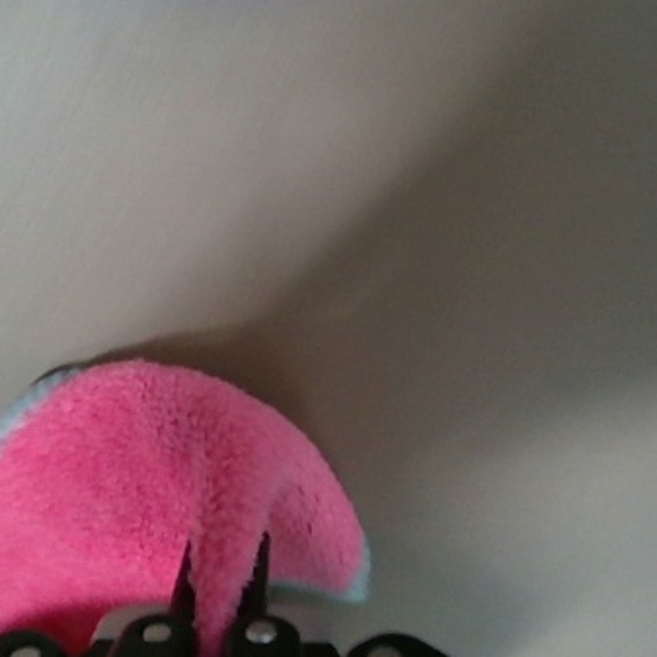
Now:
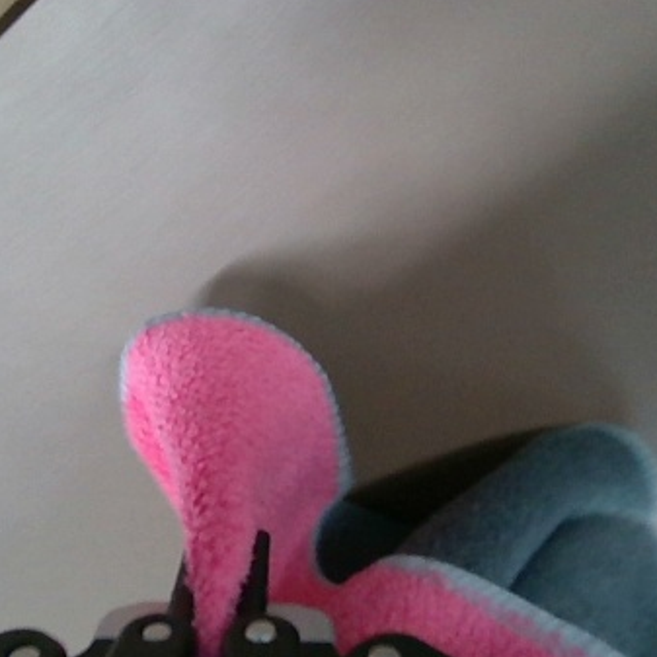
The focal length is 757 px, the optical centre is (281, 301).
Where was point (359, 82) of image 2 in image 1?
[196, 22]
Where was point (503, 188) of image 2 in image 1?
[403, 134]
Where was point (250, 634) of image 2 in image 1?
on the gripper
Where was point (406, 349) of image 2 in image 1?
[316, 352]
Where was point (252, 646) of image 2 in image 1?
on the gripper
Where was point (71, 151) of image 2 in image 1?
out of view
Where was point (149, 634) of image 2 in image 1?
on the gripper
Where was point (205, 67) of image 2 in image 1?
out of view
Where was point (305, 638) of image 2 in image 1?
on the gripper
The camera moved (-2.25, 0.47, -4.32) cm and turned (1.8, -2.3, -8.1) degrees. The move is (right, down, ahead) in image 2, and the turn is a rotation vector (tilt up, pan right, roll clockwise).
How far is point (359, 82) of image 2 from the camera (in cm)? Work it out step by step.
Match in image 1: (196, 22)
Lens distortion: small
With the camera's turn undone = (196, 22) rotated by (-1.8, 2.3, 8.1) degrees = (265, 42)
Parallax in x = 265 − 359 = -94 px
Pixels from centre = 265 − 281 = -16 px
Depth = (focal length × move right − pixels from centre × move ahead) ÷ parallax = (757 × (-2.25) − (-16) × (-4.32)) ÷ (-94) = (-1703.25 − 69.12) ÷ (-94) = -1772.37 ÷ (-94) = 18.9 cm
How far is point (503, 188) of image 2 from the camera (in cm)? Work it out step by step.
Match in image 1: (403, 134)
Lens distortion: small
With the camera's turn undone = (403, 134) rotated by (-1.8, 2.3, 8.1) degrees = (454, 178)
Parallax in x = 454 − 503 = -49 px
Pixels from centre = 454 − 281 = 173 px
Depth = (focal length × move right − pixels from centre × move ahead) ÷ parallax = (757 × (-2.25) − 173 × (-4.32)) ÷ (-49) = (-1703.25 − (-747.36)) ÷ (-49) = -955.89 ÷ (-49) = 19.5 cm
